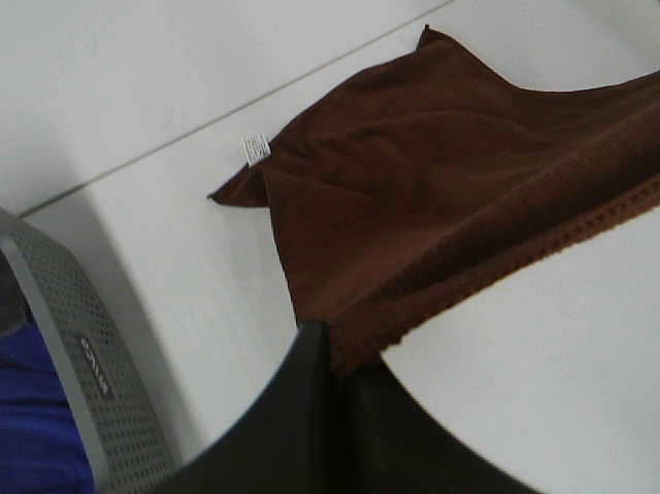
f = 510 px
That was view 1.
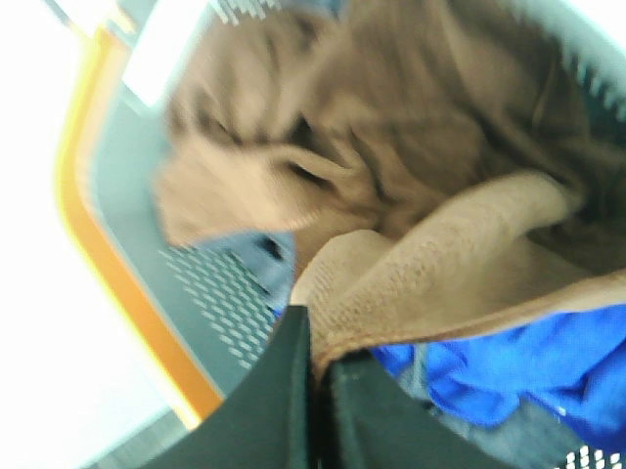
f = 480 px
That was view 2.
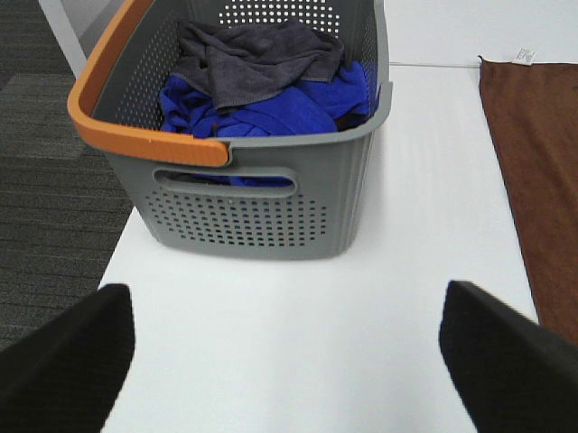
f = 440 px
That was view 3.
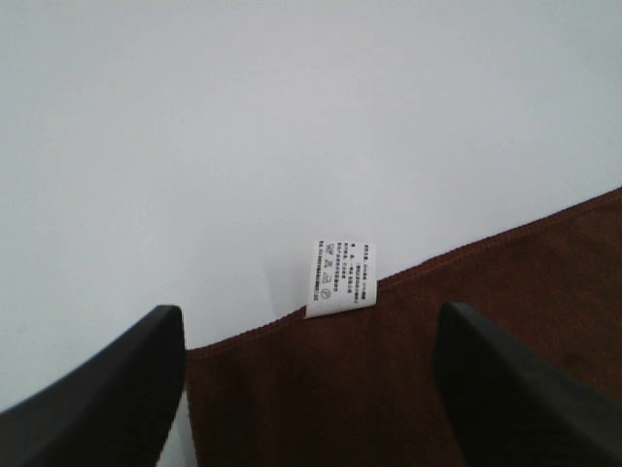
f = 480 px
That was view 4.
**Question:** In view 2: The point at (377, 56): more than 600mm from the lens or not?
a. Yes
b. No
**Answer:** b

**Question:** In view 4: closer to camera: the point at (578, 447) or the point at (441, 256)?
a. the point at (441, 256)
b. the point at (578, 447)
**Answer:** b

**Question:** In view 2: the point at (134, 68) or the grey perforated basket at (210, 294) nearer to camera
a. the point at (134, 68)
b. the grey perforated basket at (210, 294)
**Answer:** a

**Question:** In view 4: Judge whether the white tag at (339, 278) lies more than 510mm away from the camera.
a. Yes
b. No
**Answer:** b

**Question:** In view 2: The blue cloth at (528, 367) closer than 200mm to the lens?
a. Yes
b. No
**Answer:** b

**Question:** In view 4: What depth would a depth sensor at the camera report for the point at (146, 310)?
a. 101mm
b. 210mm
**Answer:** b

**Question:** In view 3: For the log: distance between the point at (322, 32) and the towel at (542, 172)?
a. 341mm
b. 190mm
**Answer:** a

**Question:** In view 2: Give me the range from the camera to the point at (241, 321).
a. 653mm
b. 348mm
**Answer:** b

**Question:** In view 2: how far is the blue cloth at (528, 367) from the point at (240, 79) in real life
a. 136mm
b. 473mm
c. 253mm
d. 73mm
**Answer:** c

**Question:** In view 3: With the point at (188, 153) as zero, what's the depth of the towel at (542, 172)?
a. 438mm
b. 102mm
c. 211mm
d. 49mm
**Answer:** c

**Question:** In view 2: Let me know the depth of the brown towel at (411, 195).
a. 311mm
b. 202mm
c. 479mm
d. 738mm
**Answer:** a

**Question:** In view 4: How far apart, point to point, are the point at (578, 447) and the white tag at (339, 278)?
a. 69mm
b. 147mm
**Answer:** b

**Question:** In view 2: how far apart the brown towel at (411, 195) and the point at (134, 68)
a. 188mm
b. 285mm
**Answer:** a

